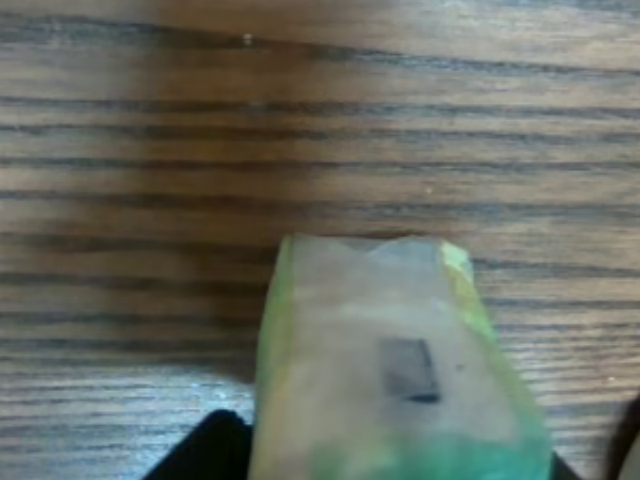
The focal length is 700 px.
What's the camera's distance to the point at (502, 26)? In cm, please. -> 9.4 cm
Find the distance between the point at (84, 82) and the camera. In cm, please. -> 9.4 cm
Distance to the point at (139, 92) exceeds distance to the point at (301, 393) by how much? In cm, please. -> 2.3 cm
Is it the point at (557, 186) or the point at (331, 408) that's farther from the camera? -> The point at (557, 186)
Find the distance between the point at (184, 468) and the camera. In cm, please. -> 7.7 cm
